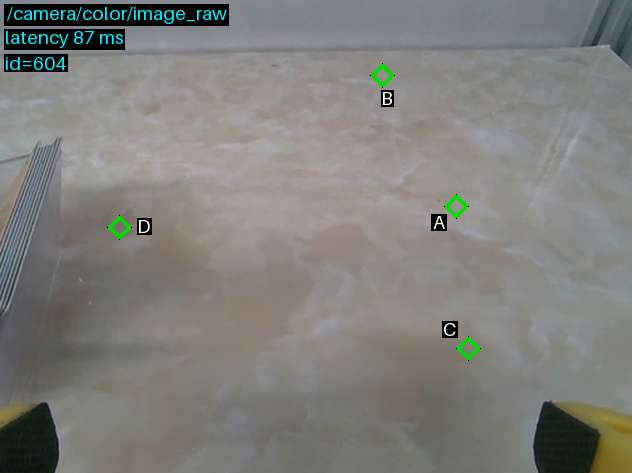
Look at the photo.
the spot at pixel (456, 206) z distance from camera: 27.8 centimeters
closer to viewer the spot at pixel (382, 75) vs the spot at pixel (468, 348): The spot at pixel (468, 348)
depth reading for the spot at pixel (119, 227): 25.7 centimeters
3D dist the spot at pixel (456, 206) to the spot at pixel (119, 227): 18.3 centimeters
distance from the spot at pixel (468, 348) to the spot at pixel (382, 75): 24.0 centimeters
